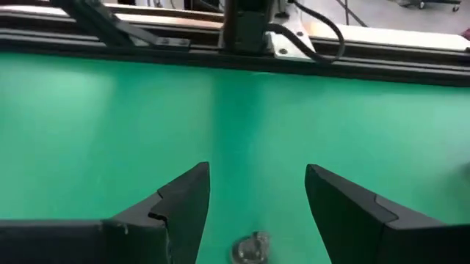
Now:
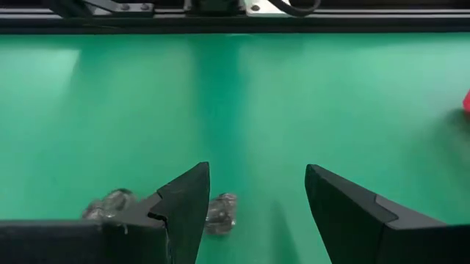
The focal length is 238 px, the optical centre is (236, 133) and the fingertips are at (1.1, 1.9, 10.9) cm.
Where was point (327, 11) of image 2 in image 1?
[349, 59]
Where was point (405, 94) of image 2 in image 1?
[420, 144]
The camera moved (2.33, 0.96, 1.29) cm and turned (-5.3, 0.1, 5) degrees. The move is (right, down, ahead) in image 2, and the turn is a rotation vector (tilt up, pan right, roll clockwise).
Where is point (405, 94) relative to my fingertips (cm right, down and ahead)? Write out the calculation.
In image 1: (420, 144)
Lens distortion: small, but the point shifts too little to triangulate reliably
Depth by eye ~ 20.5 cm
Right of the camera ~ 14.7 cm
Down from the camera ~ -3.3 cm
Offset = (right, down, depth) - fingertips = (14.7, -3.3, 20.5) - (1.1, 1.9, 10.9) = (13.6, -5.2, 9.6) cm
Would the fingertips close on that exact spot? no
